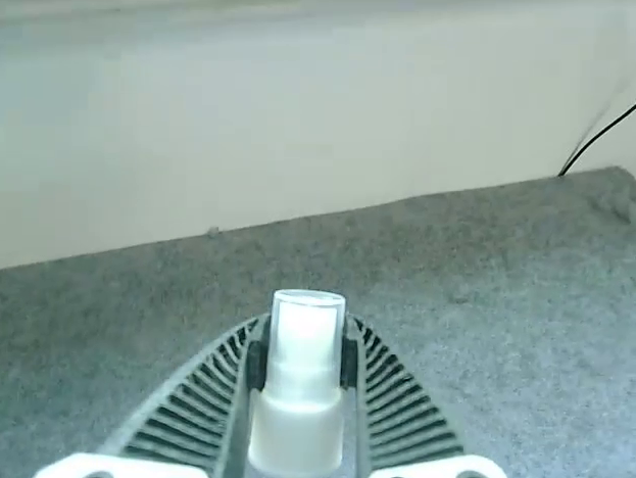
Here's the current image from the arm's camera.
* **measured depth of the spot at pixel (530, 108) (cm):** 43.1
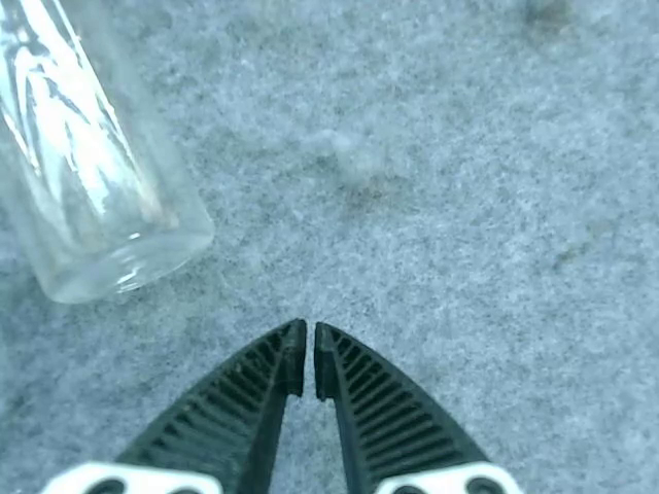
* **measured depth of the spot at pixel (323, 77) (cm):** 14.7
